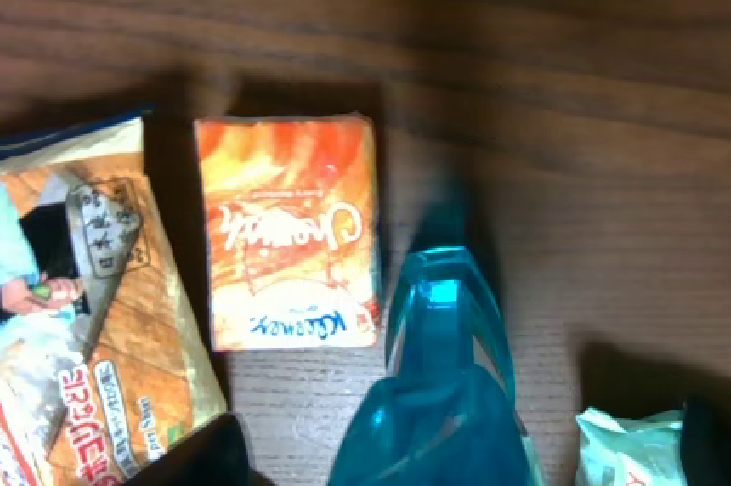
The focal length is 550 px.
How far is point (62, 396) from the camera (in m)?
0.150
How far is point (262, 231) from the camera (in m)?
0.164
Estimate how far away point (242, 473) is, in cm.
9.5
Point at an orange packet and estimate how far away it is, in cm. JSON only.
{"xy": [289, 182], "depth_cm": 16.2}
